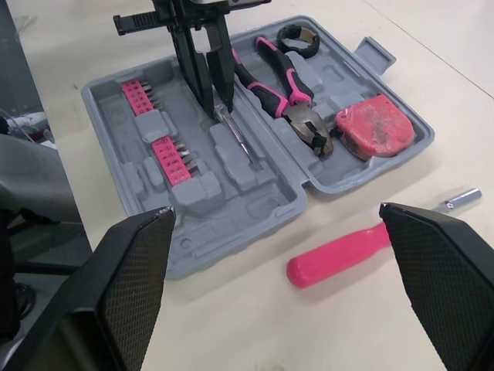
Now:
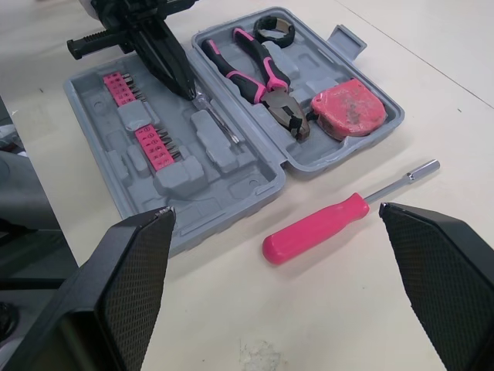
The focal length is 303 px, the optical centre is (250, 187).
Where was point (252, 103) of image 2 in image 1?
[274, 117]
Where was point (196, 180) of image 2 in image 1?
[213, 197]
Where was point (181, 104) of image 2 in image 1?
[200, 115]
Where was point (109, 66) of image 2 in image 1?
[128, 74]
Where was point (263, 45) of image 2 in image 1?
[286, 55]
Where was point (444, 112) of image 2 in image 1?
[476, 132]
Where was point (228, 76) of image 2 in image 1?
[249, 88]
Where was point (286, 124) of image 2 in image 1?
[309, 141]
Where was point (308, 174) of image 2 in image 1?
[330, 196]
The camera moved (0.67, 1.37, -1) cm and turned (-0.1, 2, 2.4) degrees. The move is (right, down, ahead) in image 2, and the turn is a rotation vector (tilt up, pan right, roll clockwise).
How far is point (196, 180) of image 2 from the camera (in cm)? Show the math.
In image 1: (213, 197)
Lens distortion: small
Corrected for the turn = (213, 197) rotated by (0.1, -2, -2.4) degrees = (203, 198)
Parallax in y = 198 - 180 = 18 px
Pixels from centre = 198 - 187 = 11 px
Depth = (focal length * move down - pixels from centre * move ahead) / parallax = (303 * 1.37 - 11 * (-1)) / 18 = (415.11 - (-11)) / 18 = 426.11 / 18 = 23.7 cm
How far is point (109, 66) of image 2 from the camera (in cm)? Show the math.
In image 1: (128, 74)
Lens distortion: small
Corrected for the turn = (128, 74) rotated by (0.1, -2, -2.4) degrees = (111, 77)
Parallax in y = 77 - 66 = 11 px
Pixels from centre = 77 - 187 = -110 px
Depth = (focal length * move down - pixels from centre * move ahead) / parallax = (303 * 1.37 - (-110) * (-1)) / 11 = (415.11 - 110) / 11 = 305.11 / 11 = 27.7 cm
